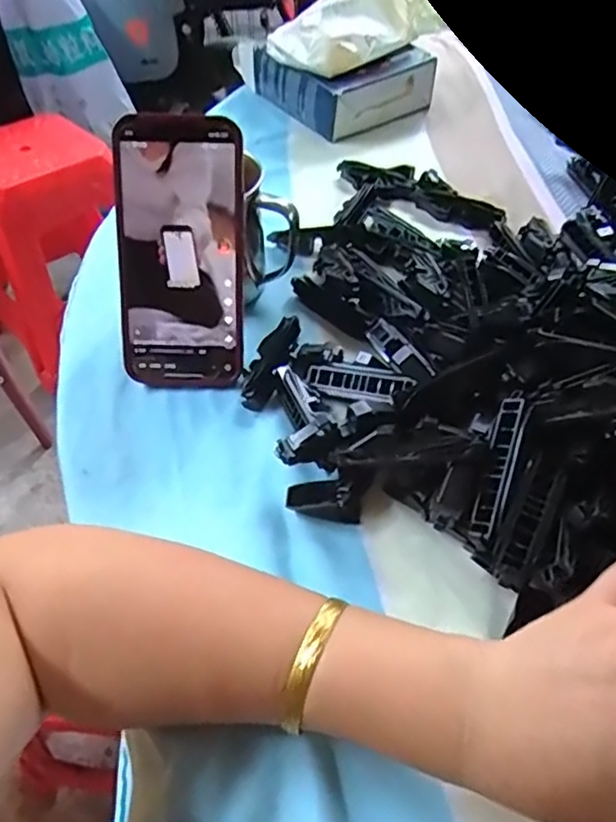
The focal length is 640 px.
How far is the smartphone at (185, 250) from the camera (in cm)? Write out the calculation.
Opposite edges: (178, 114), (177, 389)
Actual span across the view ≈ 16.9 cm
Span in the image = √((178 − 177)² + (389 − 114)²) = 275 px
Depth = focal length × actual span / span in the image = 640 × 16.9 / 275 = 39.3 cm
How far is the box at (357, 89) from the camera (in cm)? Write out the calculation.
Opposite edges: (254, 91), (432, 89)
Actual span across the view ≈ 19.1 cm
Span in the image = √((432 − 254)² + (91 − 89)²) = 178 px
Depth = focal length × actual span / span in the image = 640 × 19.1 / 178 = 68.7 cm
